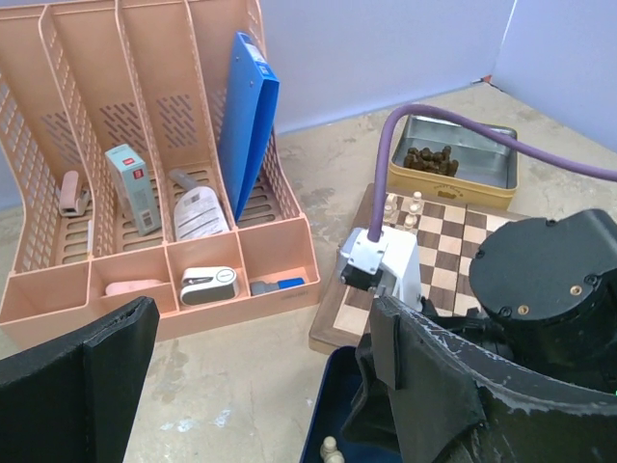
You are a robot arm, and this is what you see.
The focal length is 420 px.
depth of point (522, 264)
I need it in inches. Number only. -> 7.8
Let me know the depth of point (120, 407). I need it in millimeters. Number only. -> 112
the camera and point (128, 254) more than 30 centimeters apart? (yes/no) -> yes
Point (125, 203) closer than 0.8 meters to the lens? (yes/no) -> yes
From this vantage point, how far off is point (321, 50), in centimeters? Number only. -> 74.6
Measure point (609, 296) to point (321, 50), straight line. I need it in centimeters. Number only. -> 67.1
